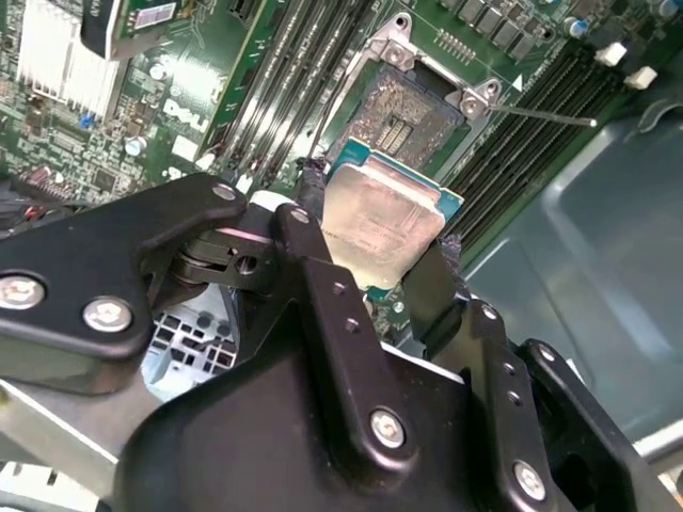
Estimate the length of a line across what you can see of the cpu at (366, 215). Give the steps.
True span ≈ 4.2 cm
Endpoints: (325, 191), (425, 250)
Span in the image = √((425 - 325)² + (250 - 191)²) = 116 px
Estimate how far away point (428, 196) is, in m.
0.142
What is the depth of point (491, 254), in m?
0.261
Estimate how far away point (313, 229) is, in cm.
10.8
